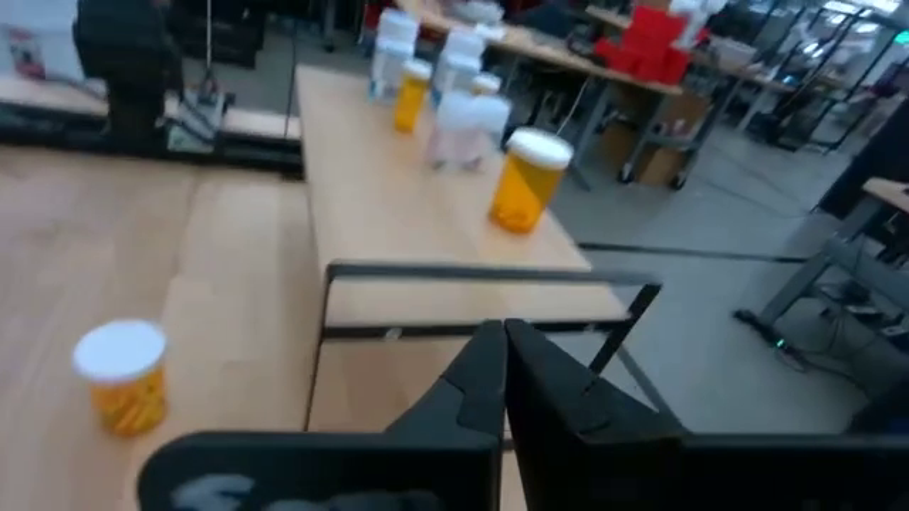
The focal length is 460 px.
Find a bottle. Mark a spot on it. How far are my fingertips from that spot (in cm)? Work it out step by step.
Where the fingertips would meet: at (500, 336), depth ≈ 10.9 cm
Bottle: at (418, 70), depth ≈ 41.1 cm
Ahead = object depth − fingertip depth = 41.1 − 10.9 = 30.2 cm
Right of the fingertips ≈ -4.5 cm
Down from the fingertips ≈ -18.7 cm
Straight-line distance = √(ahead² + right² + down²) = √(30.2² + (-4.5)² + (-18.7)²) = 35.8 cm
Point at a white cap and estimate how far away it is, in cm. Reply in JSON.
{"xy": [118, 352], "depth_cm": 26.8}
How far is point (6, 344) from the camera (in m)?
0.320
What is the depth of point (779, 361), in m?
2.119
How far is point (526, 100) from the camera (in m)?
3.601
